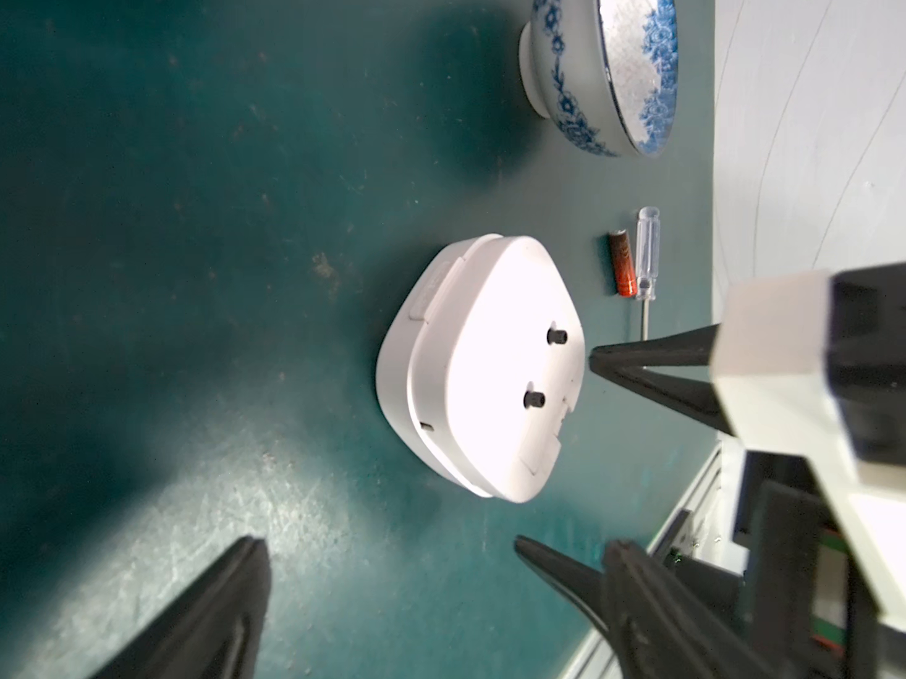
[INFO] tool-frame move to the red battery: 5.4 inches to the right, 0.0 inches up, 9.5 inches forward
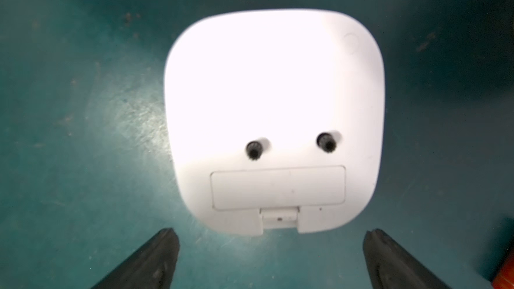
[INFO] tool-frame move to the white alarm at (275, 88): 0.1 inches to the right, 2.6 inches up, 0.7 inches forward
